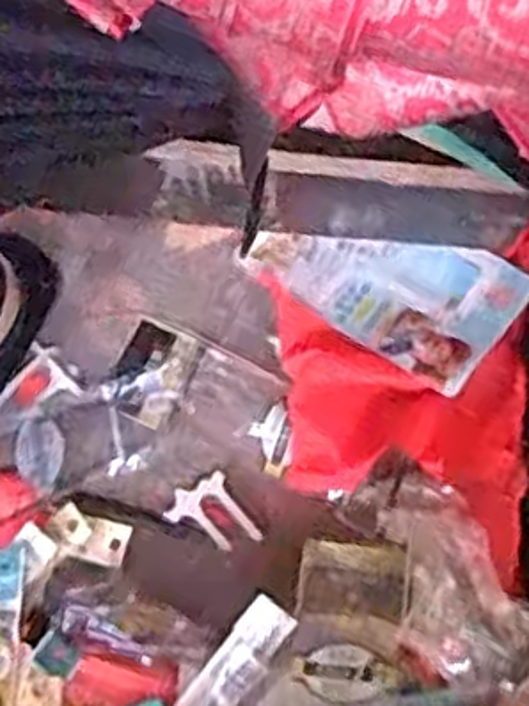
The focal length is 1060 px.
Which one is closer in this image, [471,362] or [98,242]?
[471,362]

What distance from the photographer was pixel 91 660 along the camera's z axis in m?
0.63

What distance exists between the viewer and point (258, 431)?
689 millimetres

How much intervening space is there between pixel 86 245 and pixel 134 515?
17.8 centimetres

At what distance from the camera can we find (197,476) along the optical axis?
2.258ft

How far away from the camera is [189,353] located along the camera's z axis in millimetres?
697

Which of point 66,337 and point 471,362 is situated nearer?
point 471,362

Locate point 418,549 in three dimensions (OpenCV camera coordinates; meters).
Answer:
(0.092, 0.117, 0.654)

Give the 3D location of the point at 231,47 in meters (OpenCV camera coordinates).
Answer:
(-0.010, -0.089, 0.300)

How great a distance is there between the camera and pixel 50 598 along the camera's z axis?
26.13 inches

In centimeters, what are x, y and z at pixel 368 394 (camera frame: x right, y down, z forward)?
(6.3, 2.5, 64.7)

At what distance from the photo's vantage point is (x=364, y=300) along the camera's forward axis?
674 mm

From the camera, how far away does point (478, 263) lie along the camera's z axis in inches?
26.45

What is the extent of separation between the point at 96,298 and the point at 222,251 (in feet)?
0.29

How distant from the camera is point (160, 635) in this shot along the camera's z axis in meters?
0.63

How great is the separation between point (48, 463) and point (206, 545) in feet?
0.37

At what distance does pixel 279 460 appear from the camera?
68.8 cm

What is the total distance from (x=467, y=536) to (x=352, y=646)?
0.307 feet

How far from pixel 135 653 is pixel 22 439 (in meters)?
0.15

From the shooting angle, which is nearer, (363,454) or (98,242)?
(363,454)

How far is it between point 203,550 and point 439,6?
0.50 metres
